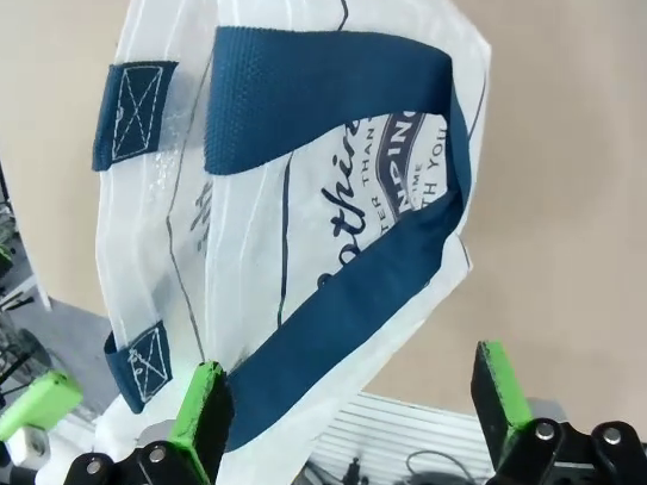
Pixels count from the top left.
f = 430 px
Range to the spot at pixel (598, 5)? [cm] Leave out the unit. 27
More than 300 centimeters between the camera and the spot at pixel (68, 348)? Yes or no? no
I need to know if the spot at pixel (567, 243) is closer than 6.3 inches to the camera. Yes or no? no
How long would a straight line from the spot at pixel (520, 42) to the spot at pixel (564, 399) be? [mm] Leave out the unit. 425
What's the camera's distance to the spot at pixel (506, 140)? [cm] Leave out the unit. 36
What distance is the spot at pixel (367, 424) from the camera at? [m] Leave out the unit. 0.86
